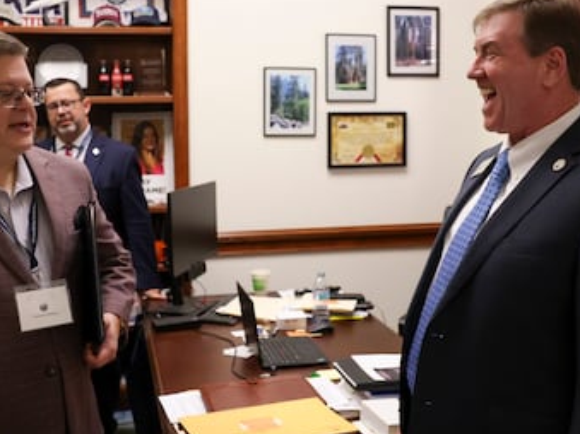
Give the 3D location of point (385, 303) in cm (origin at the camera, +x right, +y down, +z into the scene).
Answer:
(57, 52, 467)

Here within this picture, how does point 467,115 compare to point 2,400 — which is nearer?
point 2,400

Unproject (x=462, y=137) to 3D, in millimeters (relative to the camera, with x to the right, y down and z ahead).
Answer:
(1024, -473, 4667)

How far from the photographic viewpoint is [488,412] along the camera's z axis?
1.49m

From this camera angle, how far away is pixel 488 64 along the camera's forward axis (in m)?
1.67

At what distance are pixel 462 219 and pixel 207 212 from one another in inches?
76.0

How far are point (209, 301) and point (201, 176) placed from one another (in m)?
1.04

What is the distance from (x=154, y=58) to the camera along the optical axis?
426 cm

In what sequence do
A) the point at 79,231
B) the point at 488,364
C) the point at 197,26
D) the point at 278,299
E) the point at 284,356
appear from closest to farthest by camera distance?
the point at 488,364 → the point at 79,231 → the point at 284,356 → the point at 278,299 → the point at 197,26

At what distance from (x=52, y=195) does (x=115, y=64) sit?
243 cm

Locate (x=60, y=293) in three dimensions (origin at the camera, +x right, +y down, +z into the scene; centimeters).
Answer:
(-51, 17, 170)

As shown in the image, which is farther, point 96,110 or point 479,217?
point 96,110

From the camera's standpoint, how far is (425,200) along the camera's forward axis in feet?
15.3

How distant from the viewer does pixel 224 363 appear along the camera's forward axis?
99.9 inches

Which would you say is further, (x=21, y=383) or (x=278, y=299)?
(x=278, y=299)

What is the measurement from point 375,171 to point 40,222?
9.62 ft

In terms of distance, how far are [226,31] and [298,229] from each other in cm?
117

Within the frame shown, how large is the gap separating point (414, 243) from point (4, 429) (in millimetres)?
3308

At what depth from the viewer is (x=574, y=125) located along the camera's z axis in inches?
61.3

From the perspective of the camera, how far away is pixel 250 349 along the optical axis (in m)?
2.65

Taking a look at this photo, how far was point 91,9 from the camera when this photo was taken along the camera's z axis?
412 centimetres

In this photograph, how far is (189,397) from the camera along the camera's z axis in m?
2.14

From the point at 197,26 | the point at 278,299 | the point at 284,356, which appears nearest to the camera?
the point at 284,356
